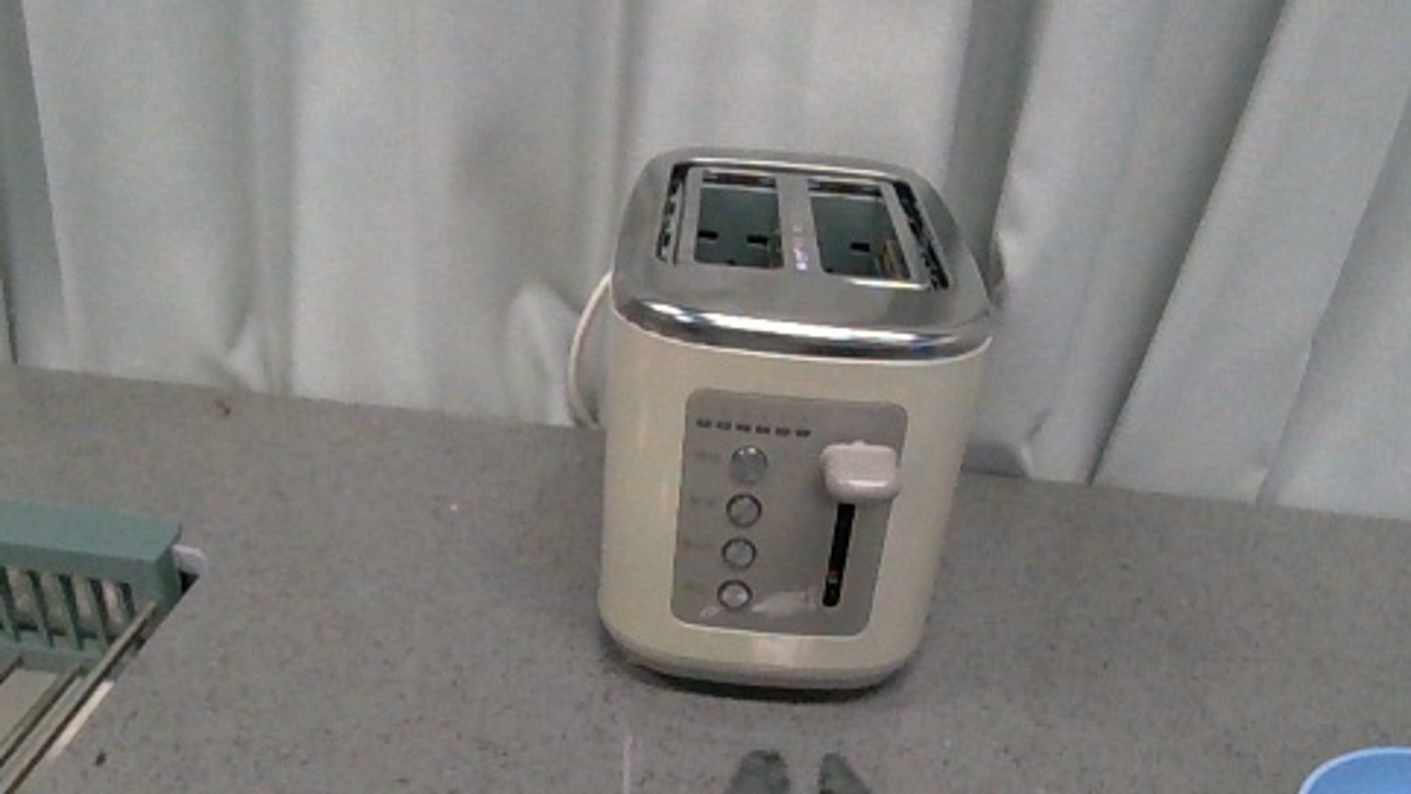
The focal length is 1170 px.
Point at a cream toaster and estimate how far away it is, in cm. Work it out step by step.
Position in the image: (736, 438)
Edges: (605, 404), (964, 436)
Size in pixels = sqrt((964 - 605)**2 + (436 - 404)**2) = 360 px
Actual size ~ 14.3 cm
Distance = focal length * actual size / size in pixels = 1170 * 14.3 / 360 = 46.5 cm
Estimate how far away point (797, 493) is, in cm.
46.1
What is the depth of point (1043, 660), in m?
0.570
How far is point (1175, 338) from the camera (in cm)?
65.6
